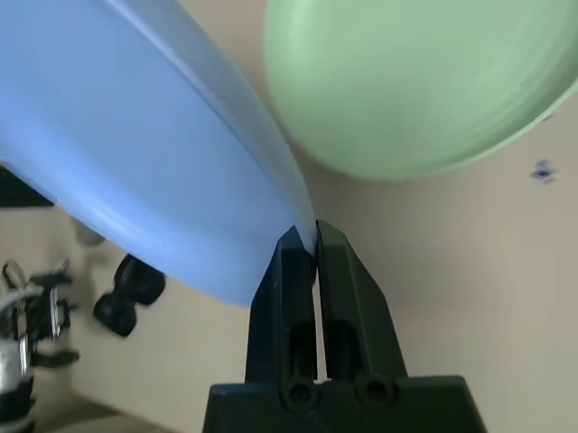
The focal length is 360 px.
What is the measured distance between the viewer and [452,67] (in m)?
0.195

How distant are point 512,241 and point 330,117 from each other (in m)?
0.132

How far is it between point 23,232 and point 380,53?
70.4 cm

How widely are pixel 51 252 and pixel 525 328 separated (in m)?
0.636

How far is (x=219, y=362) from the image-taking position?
0.314m

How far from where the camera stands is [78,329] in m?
0.503

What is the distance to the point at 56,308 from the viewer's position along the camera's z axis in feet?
1.293

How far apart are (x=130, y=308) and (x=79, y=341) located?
0.546ft

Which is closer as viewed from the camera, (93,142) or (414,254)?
(93,142)

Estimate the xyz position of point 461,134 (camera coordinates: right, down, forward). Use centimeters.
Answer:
(9.7, -4.5, 19.3)

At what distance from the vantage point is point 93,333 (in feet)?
1.552

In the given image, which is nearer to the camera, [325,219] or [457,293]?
[457,293]

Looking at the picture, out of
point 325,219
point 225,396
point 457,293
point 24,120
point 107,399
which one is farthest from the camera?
point 107,399

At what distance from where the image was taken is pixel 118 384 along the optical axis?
43.0cm

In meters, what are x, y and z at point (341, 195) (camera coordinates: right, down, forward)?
(0.038, -0.014, 0.241)

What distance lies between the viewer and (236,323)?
11.91 inches

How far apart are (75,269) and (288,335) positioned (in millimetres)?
530

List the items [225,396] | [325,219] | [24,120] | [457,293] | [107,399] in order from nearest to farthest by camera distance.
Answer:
[225,396], [24,120], [457,293], [325,219], [107,399]

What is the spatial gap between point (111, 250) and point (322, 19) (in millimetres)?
364

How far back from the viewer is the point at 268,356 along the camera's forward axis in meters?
0.077

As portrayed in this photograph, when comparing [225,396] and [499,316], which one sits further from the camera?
[499,316]

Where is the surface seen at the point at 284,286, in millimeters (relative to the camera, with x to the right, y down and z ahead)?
(0, 19, 95)

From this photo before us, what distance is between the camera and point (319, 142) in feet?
0.778
